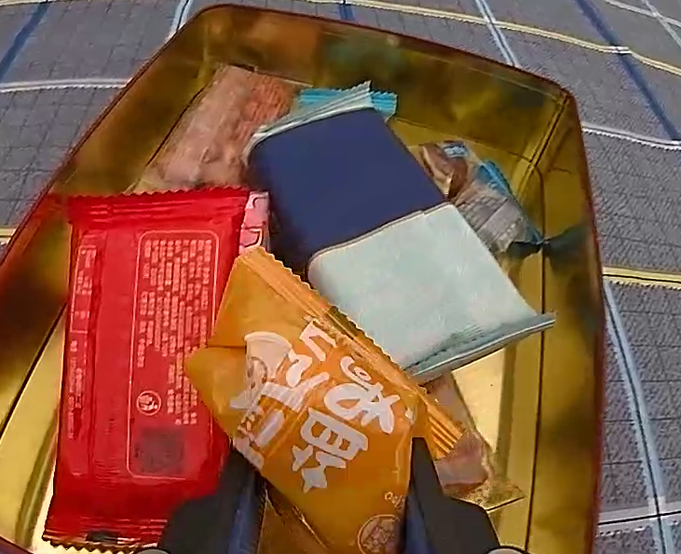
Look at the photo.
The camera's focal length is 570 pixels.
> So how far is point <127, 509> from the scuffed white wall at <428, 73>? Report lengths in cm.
no scuffed white wall in this image
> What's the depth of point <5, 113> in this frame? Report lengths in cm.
26.0
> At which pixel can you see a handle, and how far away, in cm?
not visible
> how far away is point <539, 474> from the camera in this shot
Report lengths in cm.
17.3
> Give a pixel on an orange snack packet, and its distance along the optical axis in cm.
<312, 412>, 9.5 cm
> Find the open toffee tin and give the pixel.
<578, 271>
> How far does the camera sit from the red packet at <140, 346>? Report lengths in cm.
16.1
